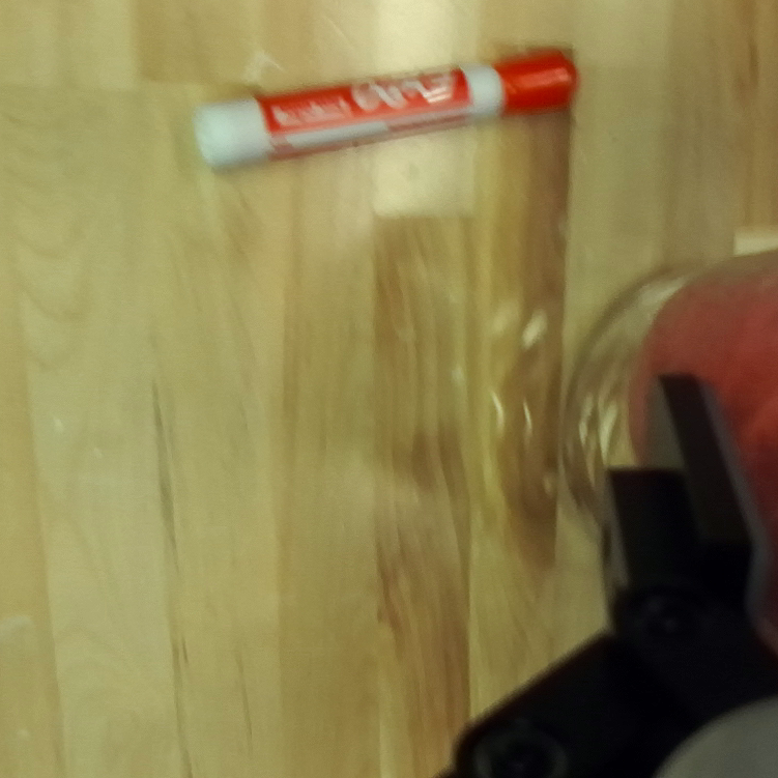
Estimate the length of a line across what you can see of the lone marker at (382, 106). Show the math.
True size ≈ 12.0 cm
Edges: (197, 140), (576, 72)
Size in pixels = √((576 - 197)² + (140 - 72)²) = 385 px
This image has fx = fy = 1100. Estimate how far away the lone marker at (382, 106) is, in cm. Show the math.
Depth = focal length × true size / size in pixels = 1100 × 12.0 / 385 = 34.3 cm
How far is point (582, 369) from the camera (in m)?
0.396
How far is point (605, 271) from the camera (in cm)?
38.9
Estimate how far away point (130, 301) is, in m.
0.325
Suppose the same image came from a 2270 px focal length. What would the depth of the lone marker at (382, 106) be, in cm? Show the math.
Depth = focal length × true size / size in pixels = 2270 × 12.0 / 385 = 70.8 cm
